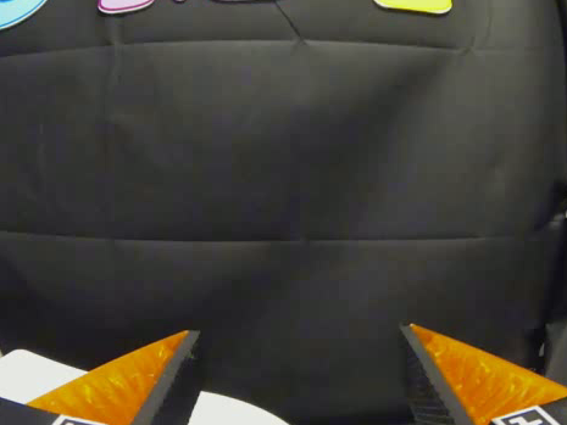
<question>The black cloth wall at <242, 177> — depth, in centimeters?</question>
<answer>It's about 66 centimeters away.</answer>
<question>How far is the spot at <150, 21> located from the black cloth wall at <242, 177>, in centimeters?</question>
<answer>Looks like 37 centimeters.</answer>
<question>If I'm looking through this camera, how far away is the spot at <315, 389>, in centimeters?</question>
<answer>I'd say 73 centimeters.</answer>
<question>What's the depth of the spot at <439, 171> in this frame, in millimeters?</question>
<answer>Estimated at 669 millimeters.</answer>
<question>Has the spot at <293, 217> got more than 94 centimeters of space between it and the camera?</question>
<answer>no</answer>
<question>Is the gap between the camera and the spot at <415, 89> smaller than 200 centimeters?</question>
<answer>yes</answer>
